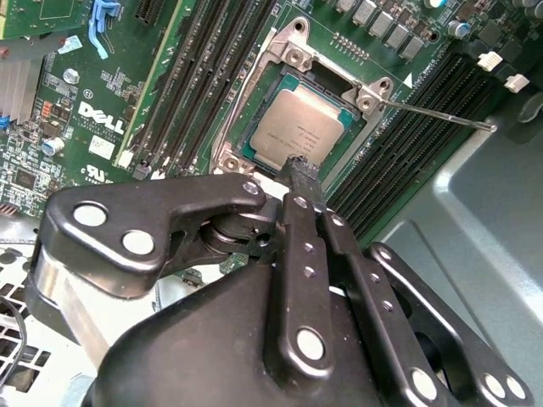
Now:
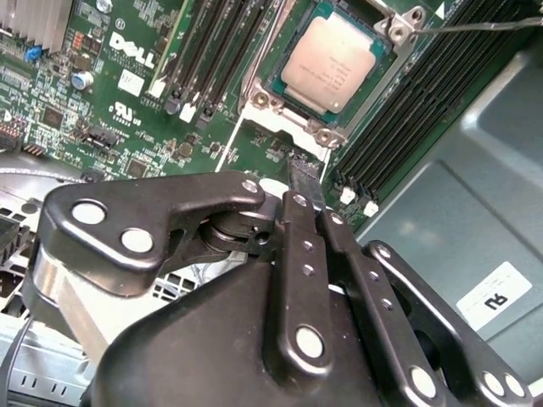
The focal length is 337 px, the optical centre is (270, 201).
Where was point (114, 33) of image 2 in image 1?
[82, 102]
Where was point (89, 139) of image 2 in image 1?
hidden
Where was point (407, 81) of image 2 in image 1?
[378, 146]
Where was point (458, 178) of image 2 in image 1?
[428, 244]
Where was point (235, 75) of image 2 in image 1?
[205, 141]
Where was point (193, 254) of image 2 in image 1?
on the gripper
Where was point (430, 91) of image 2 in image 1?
[402, 154]
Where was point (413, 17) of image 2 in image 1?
[381, 86]
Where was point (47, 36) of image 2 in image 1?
[14, 109]
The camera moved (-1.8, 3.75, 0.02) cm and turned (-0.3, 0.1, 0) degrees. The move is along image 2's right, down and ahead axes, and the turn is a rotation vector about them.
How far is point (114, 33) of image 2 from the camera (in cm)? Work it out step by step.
Same point in image 1: (82, 102)
Lens distortion: small
Corrected for the turn = (82, 102) rotated by (0.3, -0.1, 0) degrees = (81, 100)
Parallax in y = 100 - 33 = 67 px
Pixels from centre = 100 - 201 = -101 px
Depth = (focal length × move down - pixels from centre × move ahead) / parallax = (337 × 3.75 - (-101) × 0.02) / 67 = (1263.75 - (-2.02)) / 67 = 1265.77 / 67 = 18.9 cm
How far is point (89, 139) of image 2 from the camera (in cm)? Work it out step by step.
Same point in image 1: hidden, so can't triangulate
Depth by eye ≈ 20.7 cm
